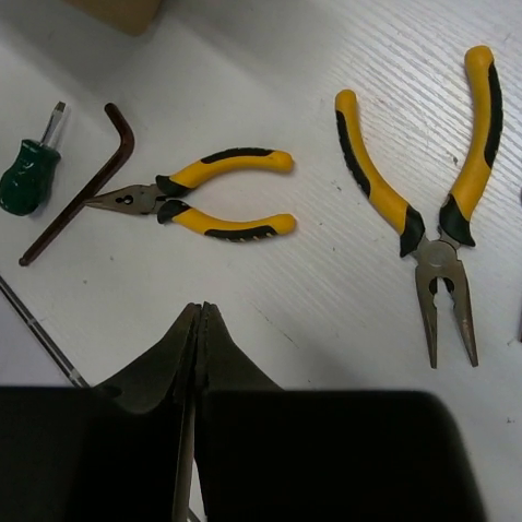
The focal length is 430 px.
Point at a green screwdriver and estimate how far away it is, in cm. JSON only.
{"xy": [25, 182], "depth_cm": 33.8}
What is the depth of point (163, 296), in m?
0.31
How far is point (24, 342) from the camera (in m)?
0.38
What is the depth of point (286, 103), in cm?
26.0
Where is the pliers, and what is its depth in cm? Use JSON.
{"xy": [437, 257], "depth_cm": 22.1}
